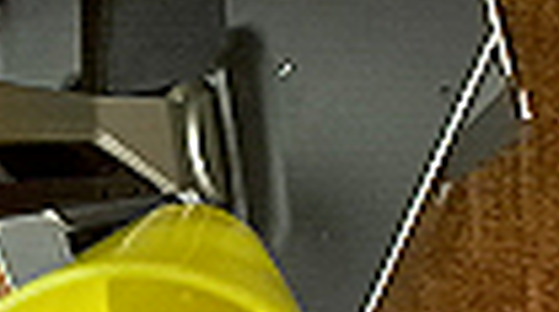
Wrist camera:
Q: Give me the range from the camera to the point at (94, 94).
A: 548 mm
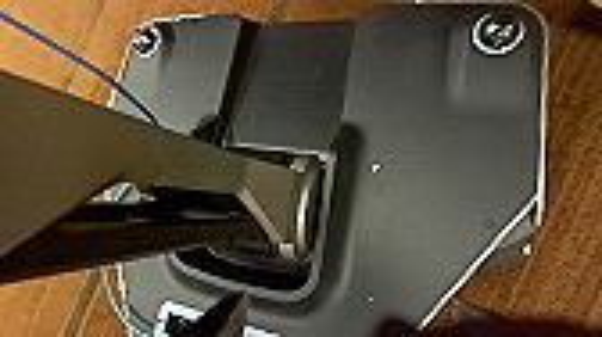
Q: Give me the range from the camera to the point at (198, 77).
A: 515 mm
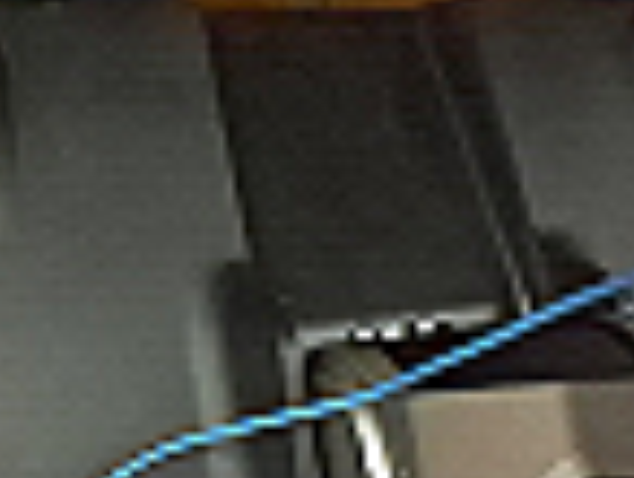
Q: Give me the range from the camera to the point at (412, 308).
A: 499 mm
